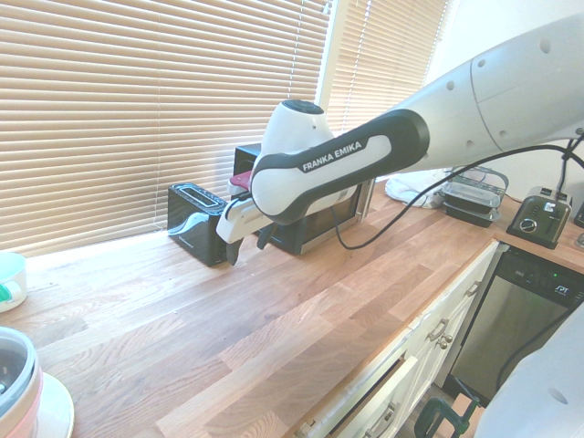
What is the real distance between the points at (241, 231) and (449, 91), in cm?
40.2
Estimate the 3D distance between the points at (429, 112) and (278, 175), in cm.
19.3
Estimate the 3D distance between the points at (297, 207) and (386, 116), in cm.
15.8
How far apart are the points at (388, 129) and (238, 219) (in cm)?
31.2
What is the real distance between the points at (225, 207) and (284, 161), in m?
0.19
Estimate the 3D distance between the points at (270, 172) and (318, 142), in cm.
11.2
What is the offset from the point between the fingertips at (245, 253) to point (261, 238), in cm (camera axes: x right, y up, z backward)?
3.2, 3.0, -1.5
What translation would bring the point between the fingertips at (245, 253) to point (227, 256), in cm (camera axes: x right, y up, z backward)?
-3.2, -0.4, 3.9
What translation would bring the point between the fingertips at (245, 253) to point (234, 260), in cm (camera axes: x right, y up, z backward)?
-1.6, -1.0, 4.8
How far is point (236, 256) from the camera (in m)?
0.72
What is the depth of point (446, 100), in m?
0.37
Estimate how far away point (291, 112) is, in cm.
54.3
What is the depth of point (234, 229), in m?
0.62
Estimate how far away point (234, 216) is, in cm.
61.0
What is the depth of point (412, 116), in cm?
37.7
